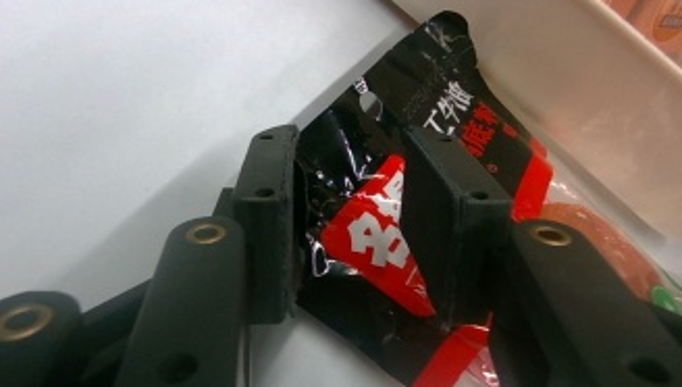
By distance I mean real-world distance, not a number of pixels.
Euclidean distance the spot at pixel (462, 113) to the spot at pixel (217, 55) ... 7.6 cm
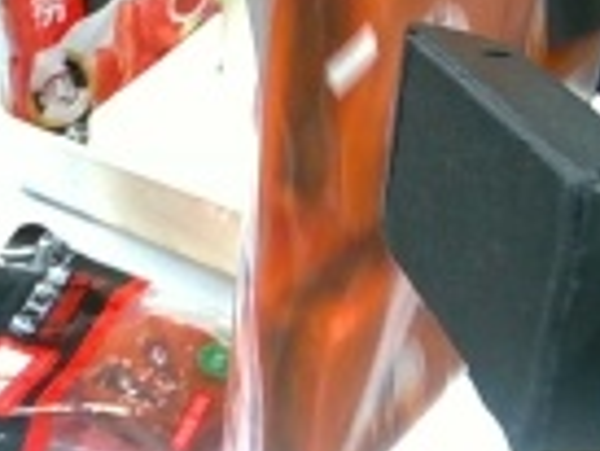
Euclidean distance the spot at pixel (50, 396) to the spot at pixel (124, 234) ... 11.7 cm
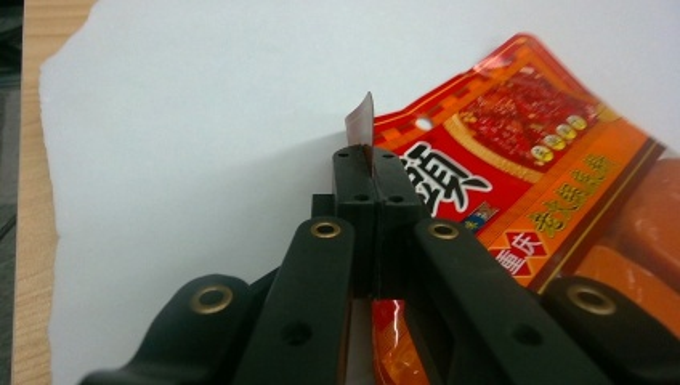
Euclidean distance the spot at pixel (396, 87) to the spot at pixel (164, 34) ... 11.0 cm
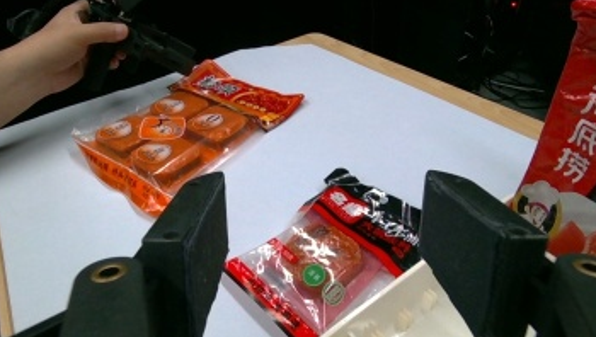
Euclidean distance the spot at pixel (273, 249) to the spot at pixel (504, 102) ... 176.9 cm
